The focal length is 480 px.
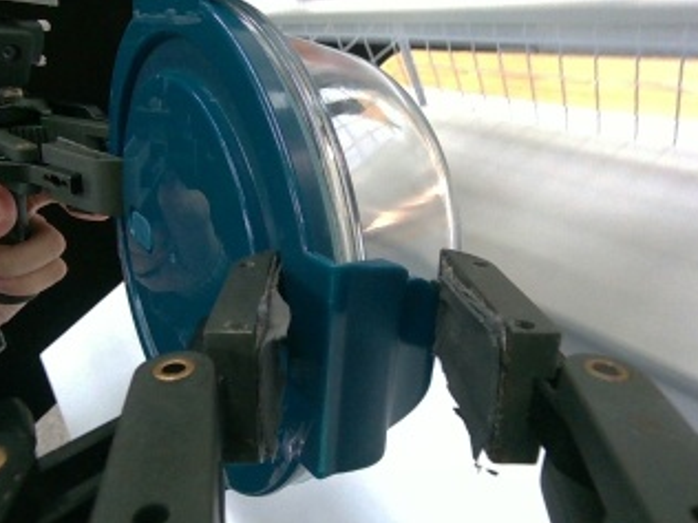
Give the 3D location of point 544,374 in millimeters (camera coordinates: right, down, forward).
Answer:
(29, 17, 74)

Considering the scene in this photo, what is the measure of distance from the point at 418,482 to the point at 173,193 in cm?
21.4

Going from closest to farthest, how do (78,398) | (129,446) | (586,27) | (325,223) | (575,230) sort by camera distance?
(129,446) < (325,223) < (586,27) < (575,230) < (78,398)

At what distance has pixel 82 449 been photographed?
5.8cm

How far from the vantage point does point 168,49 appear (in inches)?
5.50

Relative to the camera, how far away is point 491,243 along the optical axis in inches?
13.57

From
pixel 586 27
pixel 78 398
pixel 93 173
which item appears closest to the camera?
pixel 586 27

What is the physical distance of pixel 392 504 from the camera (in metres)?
0.274

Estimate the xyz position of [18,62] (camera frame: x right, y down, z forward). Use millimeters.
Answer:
(-164, -99, 226)

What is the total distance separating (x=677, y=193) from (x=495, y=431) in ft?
1.003

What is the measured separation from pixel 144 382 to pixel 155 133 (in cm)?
12.0

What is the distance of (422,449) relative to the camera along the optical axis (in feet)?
0.941

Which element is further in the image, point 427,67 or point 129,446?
point 427,67

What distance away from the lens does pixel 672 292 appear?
0.896 ft

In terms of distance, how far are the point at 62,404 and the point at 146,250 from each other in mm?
346

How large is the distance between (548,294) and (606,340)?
4.2cm

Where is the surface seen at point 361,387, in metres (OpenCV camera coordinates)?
(0.002, 0.024, 0.092)

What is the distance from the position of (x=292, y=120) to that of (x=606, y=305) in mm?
252

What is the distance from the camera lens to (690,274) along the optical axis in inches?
10.86

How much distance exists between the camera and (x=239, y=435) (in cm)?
6.9

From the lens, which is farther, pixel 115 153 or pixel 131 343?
pixel 131 343

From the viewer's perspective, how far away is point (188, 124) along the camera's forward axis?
130mm

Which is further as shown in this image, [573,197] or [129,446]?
[573,197]
